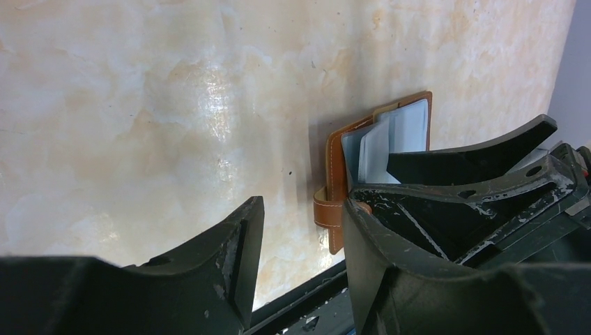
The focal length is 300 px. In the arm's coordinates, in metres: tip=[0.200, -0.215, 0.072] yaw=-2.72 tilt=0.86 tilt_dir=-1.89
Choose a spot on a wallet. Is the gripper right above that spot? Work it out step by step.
Wallet: at (331, 195)
Where the gripper would land: (243, 177)
Error right in the image ~ 0.065 m
Error up in the image ~ -0.022 m
Image right, in the arm's axes = (cos(yaw), sin(yaw)) = (cos(-2.72), sin(-2.72)) = (-0.912, -0.409)
Image up, in the arm's axes = (-sin(yaw), cos(yaw)) = (0.409, -0.912)
Move = error right * image right + error up * image up = 0.065 * (-0.912, -0.409) + (-0.022) * (0.409, -0.912) = (-0.068, -0.007) m
Target = tip + move = (0.200, -0.215) + (-0.068, -0.007) = (0.132, -0.222) m
Length of the move = sqrt((-0.068)**2 + (-0.007)**2) = 0.068 m
Lined up (within 0.02 m)? 0.068 >= 0.02, so no
